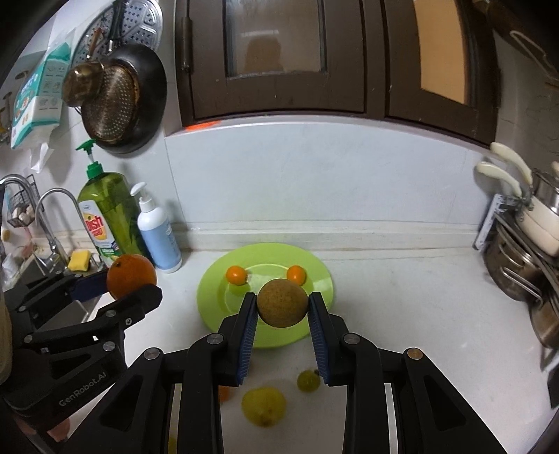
What's the depth to the yellow lemon-like fruit seen at (264, 407)? Answer in a sentence.
Answer: Along the camera's viewing axis, the yellow lemon-like fruit seen at (264, 407) is 6.6 inches out.
What depth would a depth sensor at the camera report for the dish soap bottle seen at (108, 217)? Answer in a sentence.
Answer: Looking through the camera, the dish soap bottle seen at (108, 217) is about 11.0 inches away.
Can you tell me which is farther away, pixel (182, 130) or pixel (341, 403)? Answer in a sentence.
Answer: As for pixel (182, 130) and pixel (341, 403), the farther away is pixel (182, 130).
Which is nearest the camera out of pixel (459, 262) and pixel (357, 80)? Answer in a sentence.
Answer: Between pixel (459, 262) and pixel (357, 80), the one closer to the camera is pixel (357, 80).
Estimate how far from the lens pixel (371, 192) is. Answer in a sentence.
Answer: The estimated depth of pixel (371, 192) from the camera is 14.6 inches.
